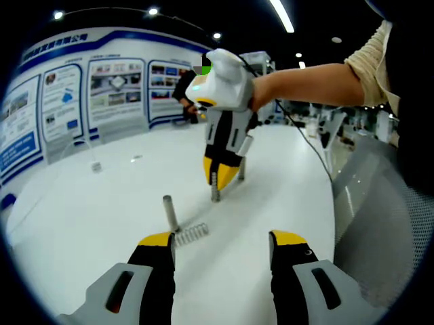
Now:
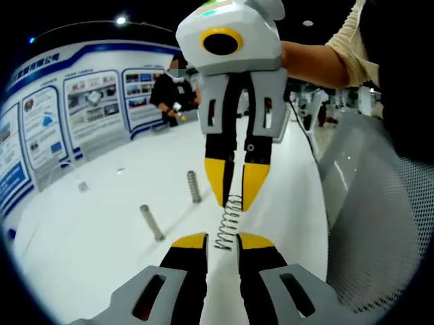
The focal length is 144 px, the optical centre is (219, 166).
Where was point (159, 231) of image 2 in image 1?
[176, 224]
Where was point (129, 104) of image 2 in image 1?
[151, 95]
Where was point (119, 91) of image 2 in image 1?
[143, 80]
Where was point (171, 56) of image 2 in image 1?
[199, 54]
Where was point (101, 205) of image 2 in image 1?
[115, 188]
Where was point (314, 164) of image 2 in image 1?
[328, 182]
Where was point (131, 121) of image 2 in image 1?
[152, 111]
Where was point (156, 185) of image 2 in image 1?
[175, 178]
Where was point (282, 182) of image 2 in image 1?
[297, 194]
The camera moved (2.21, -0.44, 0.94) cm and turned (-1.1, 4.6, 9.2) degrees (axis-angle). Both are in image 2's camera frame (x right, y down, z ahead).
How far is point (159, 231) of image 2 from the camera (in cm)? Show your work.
In image 1: (176, 224)
Lens distortion: too large to triangulate
Depth by eye ≈ 16.8 cm
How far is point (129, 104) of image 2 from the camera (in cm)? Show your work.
In image 1: (151, 95)
Lens distortion: too large to triangulate
Depth by eye ≈ 180.6 cm
